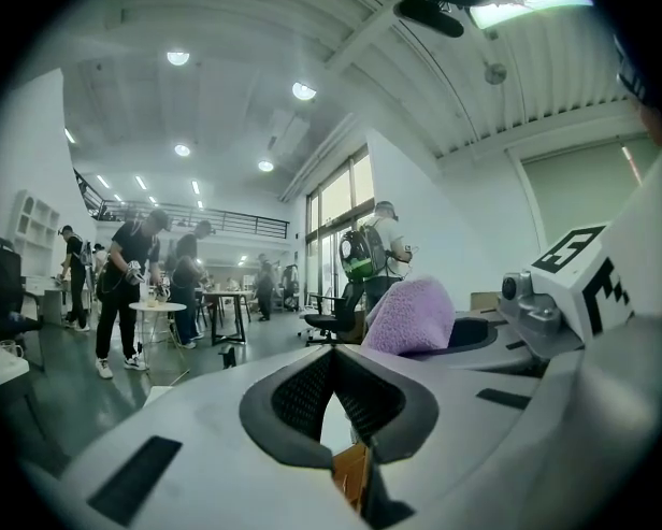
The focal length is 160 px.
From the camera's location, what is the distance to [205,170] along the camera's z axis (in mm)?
4062

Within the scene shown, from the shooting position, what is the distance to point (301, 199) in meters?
5.822

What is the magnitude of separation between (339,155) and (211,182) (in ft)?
14.037

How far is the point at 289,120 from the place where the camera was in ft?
10.322

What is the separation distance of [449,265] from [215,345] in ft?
10.716

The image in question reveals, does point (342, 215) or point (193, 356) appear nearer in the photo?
point (193, 356)

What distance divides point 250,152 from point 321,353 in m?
5.602

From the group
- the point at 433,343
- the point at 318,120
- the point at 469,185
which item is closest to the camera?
the point at 433,343

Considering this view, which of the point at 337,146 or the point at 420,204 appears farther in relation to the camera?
the point at 337,146

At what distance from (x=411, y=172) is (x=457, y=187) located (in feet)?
2.622

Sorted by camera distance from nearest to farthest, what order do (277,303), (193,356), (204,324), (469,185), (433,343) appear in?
(433,343), (193,356), (469,185), (204,324), (277,303)

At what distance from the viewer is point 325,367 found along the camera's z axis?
9.1 cm

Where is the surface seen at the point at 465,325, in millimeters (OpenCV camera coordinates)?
(118, 52, 113)

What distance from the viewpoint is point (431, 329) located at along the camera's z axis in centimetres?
9.8

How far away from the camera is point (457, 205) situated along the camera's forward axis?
67.51 inches

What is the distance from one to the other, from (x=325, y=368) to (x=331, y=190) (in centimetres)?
508.7

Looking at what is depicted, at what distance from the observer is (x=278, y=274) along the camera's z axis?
5.146m

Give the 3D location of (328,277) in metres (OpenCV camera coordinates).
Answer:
(-0.072, 0.353, 4.409)

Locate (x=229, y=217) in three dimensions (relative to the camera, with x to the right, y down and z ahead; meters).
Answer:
(-3.417, -1.600, 4.825)

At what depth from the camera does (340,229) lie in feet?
13.675

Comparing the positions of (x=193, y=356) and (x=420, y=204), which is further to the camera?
(x=420, y=204)

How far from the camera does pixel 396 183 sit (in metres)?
2.457

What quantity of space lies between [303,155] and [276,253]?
130.43 inches
